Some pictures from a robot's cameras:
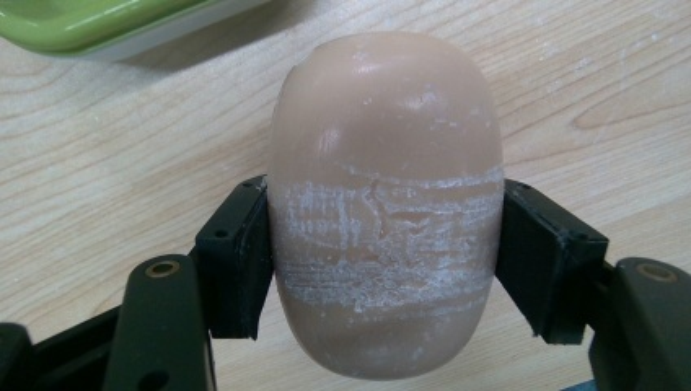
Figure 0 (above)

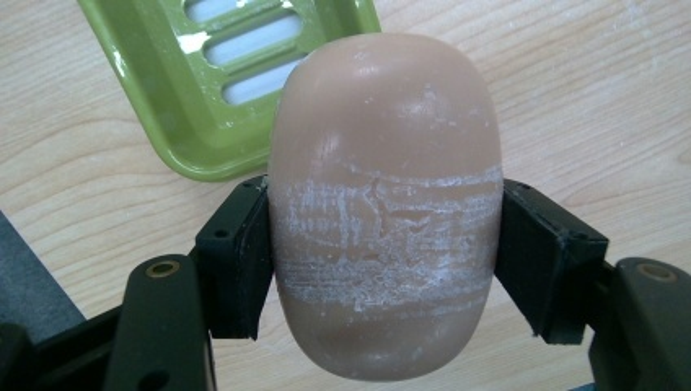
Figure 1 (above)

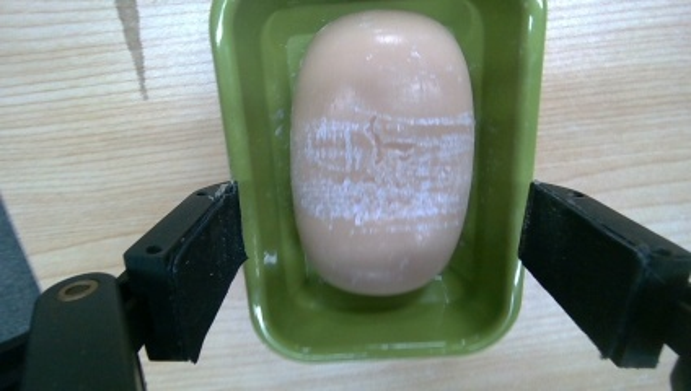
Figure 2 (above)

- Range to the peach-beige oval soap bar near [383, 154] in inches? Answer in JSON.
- {"value_in": 3.4}
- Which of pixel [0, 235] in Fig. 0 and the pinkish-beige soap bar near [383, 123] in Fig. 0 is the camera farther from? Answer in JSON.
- {"value": "pixel [0, 235] in Fig. 0"}
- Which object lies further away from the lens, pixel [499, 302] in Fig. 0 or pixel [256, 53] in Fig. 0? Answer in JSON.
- {"value": "pixel [499, 302] in Fig. 0"}
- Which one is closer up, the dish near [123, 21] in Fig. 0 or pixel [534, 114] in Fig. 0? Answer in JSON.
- {"value": "dish near [123, 21] in Fig. 0"}
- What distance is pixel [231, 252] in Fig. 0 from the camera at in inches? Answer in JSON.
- {"value_in": 2.6}
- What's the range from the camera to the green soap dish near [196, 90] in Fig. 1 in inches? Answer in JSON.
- {"value_in": 5.9}
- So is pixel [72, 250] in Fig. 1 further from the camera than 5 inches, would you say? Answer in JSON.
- {"value": true}
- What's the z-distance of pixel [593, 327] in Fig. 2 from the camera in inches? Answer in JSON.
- {"value_in": 3.0}
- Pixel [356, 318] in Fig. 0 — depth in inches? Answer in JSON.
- {"value_in": 2.9}
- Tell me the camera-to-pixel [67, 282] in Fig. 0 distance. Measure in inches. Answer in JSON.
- {"value_in": 5.9}
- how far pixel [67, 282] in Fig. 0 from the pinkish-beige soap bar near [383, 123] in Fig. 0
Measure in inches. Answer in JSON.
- {"value_in": 6.2}
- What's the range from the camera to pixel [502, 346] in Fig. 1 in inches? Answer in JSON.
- {"value_in": 8.3}
